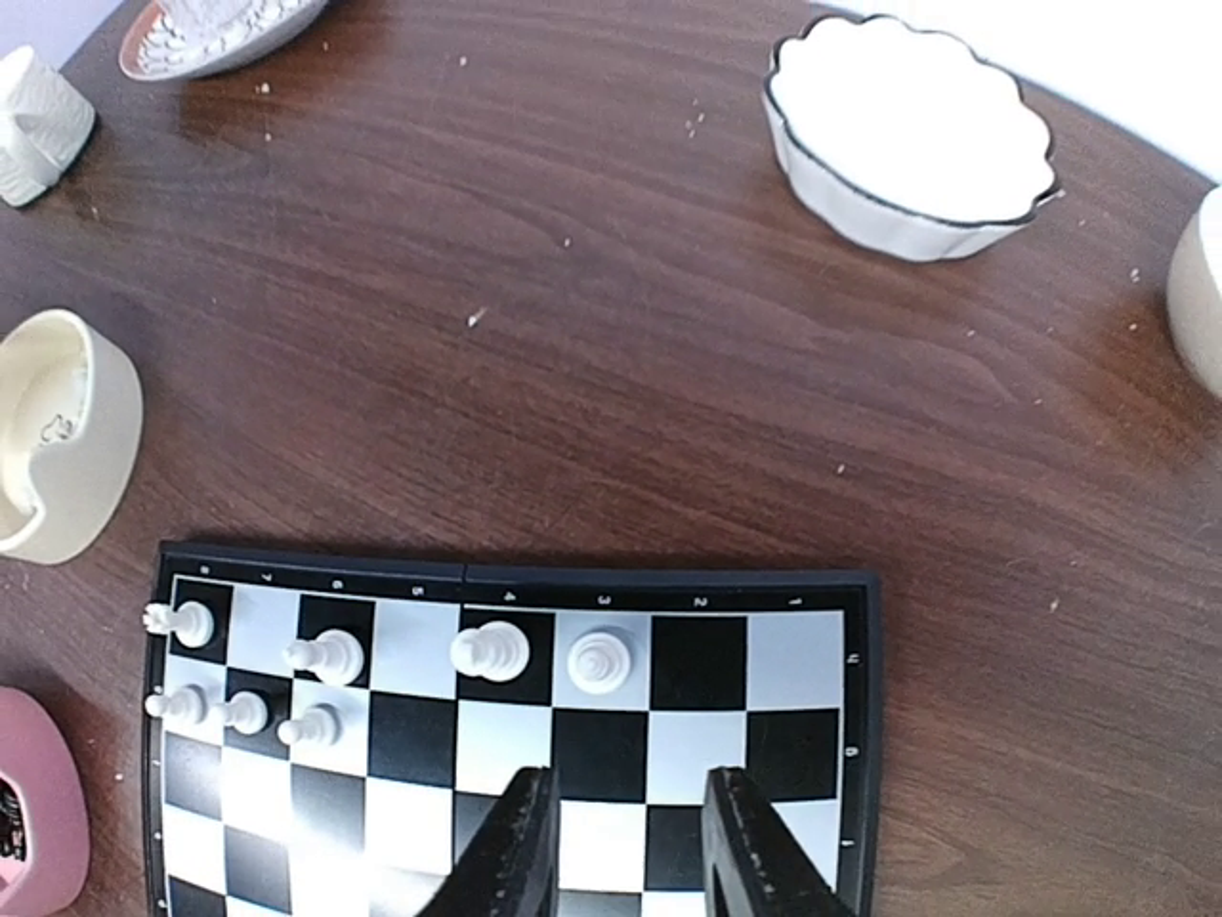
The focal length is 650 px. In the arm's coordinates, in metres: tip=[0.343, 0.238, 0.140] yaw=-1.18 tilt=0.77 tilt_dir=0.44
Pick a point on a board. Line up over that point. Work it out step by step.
Board: at (757, 667)
Going straight down, the gripper lands at: (649, 741)
Offset right in the picture ≈ 0.036 m
Offset up in the picture ≈ 0.023 m
Picture right, in the arm's axes = (cos(yaw), sin(yaw)) = (cos(-1.18), sin(-1.18)) = (0.381, -0.925)
Picture up, in the arm's axes = (-sin(yaw), cos(yaw)) = (0.925, 0.381)
Move = offset right · picture right + offset up · picture up = 0.036 · (0.381, -0.925) + 0.023 · (0.925, 0.381) = (0.035, -0.025) m
New position = tip + move = (0.343, 0.238) + (0.035, -0.025) = (0.378, 0.213) m
Length of the move = √(0.035² + (-0.025)²) = 0.043 m
Lined up before moving (within 0.02 m)? 0.043 ≥ 0.02, so no
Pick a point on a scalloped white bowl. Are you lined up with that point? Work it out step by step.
Scalloped white bowl: at (909, 142)
Going straight down, the gripper lands at: (649, 741)
Offset right in the picture ≈ 0.139 m
Offset up in the picture ≈ 0.256 m
Picture right, in the arm's axes = (cos(yaw), sin(yaw)) = (cos(-1.18), sin(-1.18)) = (0.381, -0.925)
Picture up, in the arm's axes = (-sin(yaw), cos(yaw)) = (0.925, 0.381)
Move = offset right · picture right + offset up · picture up = 0.139 · (0.381, -0.925) + 0.256 · (0.925, 0.381) = (0.290, -0.031) m
New position = tip + move = (0.343, 0.238) + (0.290, -0.031) = (0.633, 0.207) m
Length of the move = √(0.290² + (-0.031)²) = 0.292 m
Lined up (within 0.02 m)? 0.292 ≥ 0.02, so no
